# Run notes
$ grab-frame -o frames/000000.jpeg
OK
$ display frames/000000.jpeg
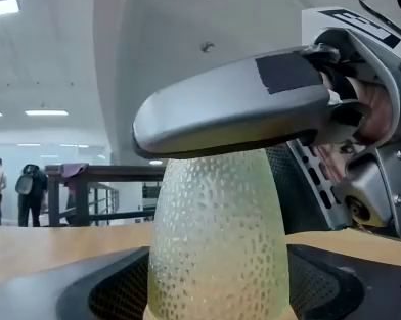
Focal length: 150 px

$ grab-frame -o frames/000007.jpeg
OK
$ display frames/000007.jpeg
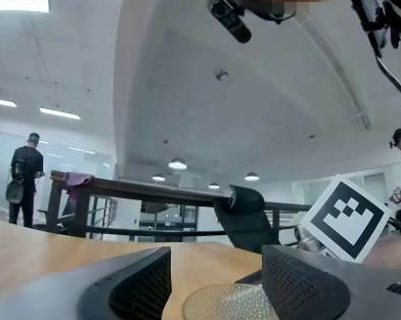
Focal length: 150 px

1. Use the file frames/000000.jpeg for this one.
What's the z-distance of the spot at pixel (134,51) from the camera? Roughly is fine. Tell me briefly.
Roughly 2.4m from the viewpoint.
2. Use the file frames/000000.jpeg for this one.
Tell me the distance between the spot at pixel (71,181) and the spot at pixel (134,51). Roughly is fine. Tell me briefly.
Roughly 2.7m.
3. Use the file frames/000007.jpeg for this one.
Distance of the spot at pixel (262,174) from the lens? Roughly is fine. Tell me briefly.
6.1m.
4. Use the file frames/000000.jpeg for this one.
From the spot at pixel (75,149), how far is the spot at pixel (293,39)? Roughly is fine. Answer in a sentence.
I'd say 5.9m.
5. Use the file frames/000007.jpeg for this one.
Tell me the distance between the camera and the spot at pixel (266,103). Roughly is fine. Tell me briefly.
Around 3.1m.
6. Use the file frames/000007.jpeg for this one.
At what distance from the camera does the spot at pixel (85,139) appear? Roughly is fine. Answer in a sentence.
The depth is 4.4m.
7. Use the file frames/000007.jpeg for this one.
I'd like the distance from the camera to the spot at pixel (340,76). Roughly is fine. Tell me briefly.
Roughly 2.0m.
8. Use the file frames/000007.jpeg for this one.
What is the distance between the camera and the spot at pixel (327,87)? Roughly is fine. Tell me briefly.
Somewhere near 2.4m.
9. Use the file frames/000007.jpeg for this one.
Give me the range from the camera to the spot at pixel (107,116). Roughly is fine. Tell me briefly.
Close to 4.3m.
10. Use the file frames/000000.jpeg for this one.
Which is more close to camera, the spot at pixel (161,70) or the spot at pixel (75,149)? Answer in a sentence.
The nearer one is the spot at pixel (161,70).
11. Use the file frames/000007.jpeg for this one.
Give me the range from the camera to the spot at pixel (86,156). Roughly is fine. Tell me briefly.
Roughly 4.2m from the viewpoint.
